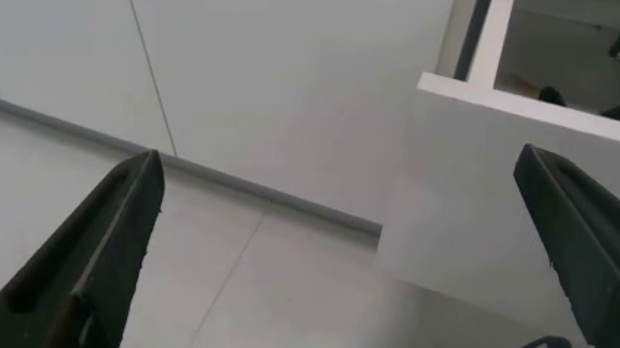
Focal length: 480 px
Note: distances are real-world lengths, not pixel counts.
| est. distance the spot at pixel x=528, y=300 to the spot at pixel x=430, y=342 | 36.6 cm |
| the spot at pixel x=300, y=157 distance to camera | 71.4 cm |
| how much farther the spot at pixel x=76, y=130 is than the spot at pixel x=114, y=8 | 33.8 cm |
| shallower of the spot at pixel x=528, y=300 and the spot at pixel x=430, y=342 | the spot at pixel x=528, y=300 |
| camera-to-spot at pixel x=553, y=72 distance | 57.9 cm |
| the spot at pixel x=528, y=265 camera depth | 36.9 cm |
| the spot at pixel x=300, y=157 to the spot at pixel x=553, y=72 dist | 35.1 cm |
